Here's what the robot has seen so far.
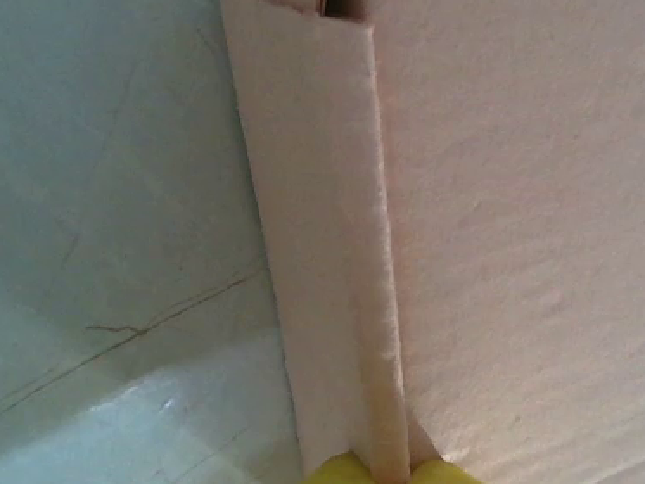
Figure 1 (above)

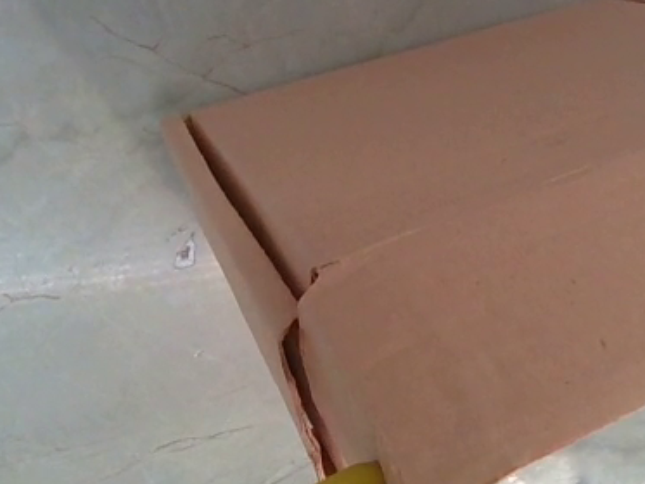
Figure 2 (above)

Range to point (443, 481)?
Somewhere near 0.079 m.
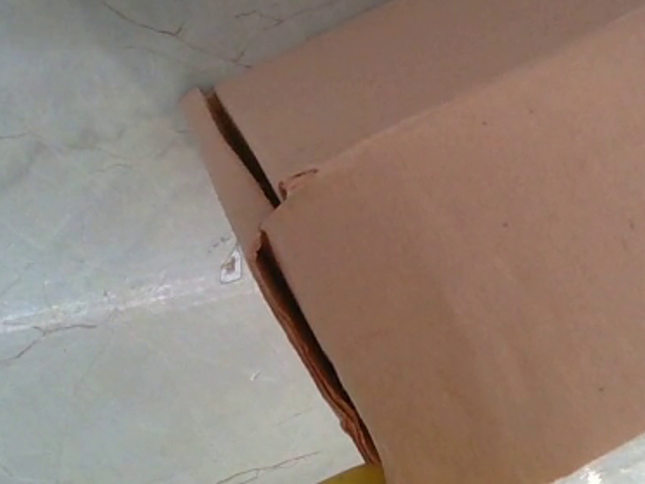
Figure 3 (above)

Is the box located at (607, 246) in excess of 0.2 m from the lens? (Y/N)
N
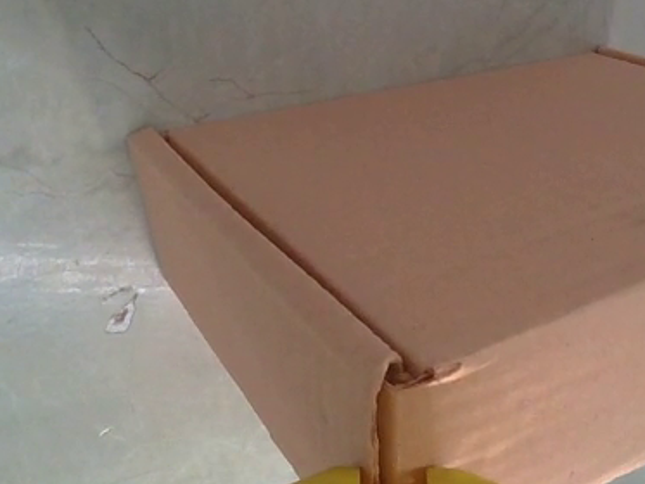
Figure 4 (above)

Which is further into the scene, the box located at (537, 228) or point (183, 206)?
Point (183, 206).
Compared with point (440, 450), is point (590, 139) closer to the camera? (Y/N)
N
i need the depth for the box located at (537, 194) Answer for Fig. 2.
It's 0.110 m away.
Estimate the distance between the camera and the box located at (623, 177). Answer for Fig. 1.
Looks like 0.095 m.
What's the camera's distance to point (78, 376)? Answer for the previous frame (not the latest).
The depth is 0.183 m.
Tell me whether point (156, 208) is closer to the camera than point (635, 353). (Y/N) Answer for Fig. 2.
N
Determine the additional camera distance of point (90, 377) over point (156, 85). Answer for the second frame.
0.030 m more distance.
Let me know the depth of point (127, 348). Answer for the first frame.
Around 0.104 m.
